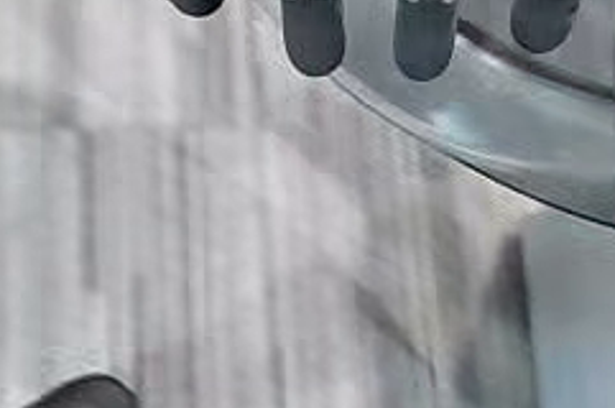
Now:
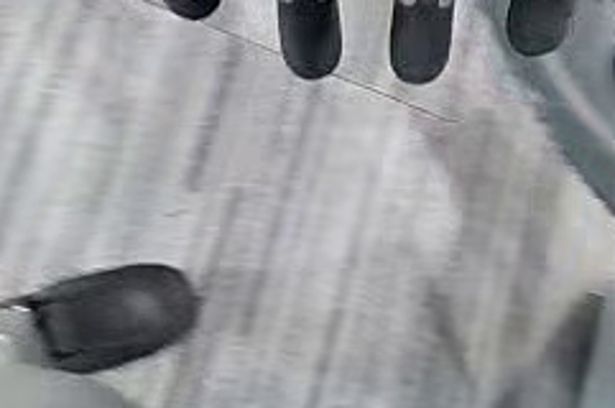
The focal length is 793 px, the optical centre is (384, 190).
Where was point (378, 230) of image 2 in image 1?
[289, 257]
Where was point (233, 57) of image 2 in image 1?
[89, 149]
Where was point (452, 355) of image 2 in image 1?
[400, 344]
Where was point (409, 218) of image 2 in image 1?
[313, 233]
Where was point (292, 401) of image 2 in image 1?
out of view
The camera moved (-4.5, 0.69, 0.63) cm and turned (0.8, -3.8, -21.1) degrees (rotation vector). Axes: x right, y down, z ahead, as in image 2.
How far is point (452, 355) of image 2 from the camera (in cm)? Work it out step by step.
Same point in image 1: (400, 344)
Lens distortion: small
Corrected for the turn = (400, 344) rotated by (-0.8, 3.8, 21.1) degrees = (393, 360)
Shift in x = 393 - 452 = -59 px
Pixels from centre = 393 - 384 = 9 px
Depth = (focal length × move right - pixels from centre × move ahead) / shift = (793 × (-4.5) - 9 × 0.63) / (-59) = (-3568.5 - 5.67) / (-59) = -3574.17 / (-59) = 60.6 cm
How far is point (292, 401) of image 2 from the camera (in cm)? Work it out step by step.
Same point in image 1: out of view, so can't triangulate
Estimated depth ≈ 56.0 cm
